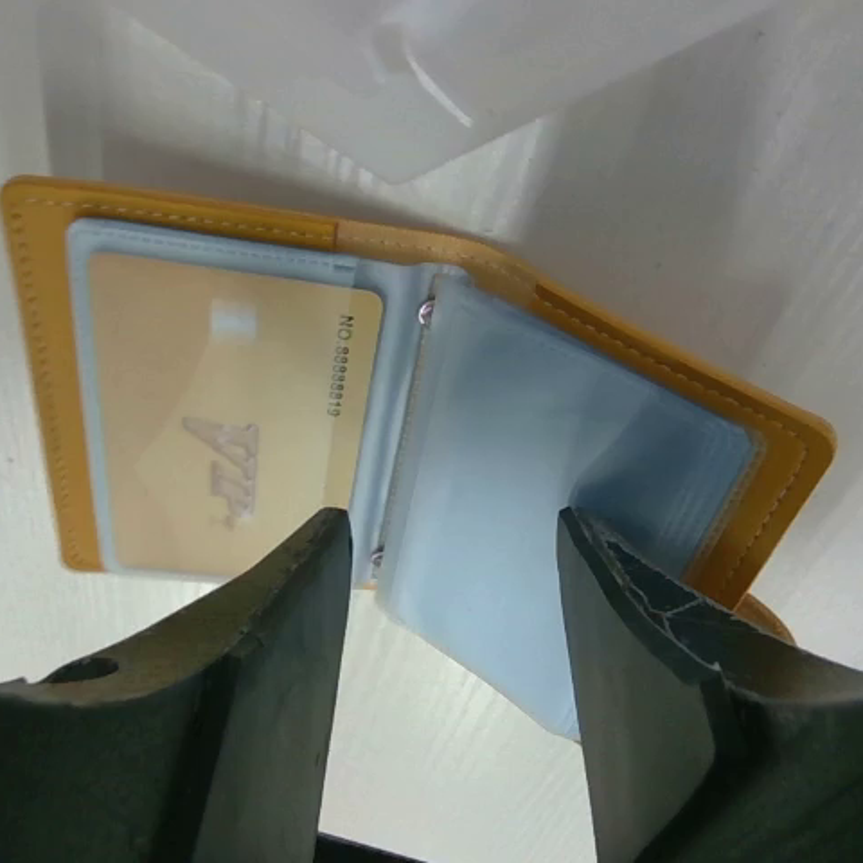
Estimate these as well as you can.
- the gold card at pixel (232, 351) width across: 5.4 centimeters.
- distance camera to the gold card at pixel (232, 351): 15.0 centimeters.
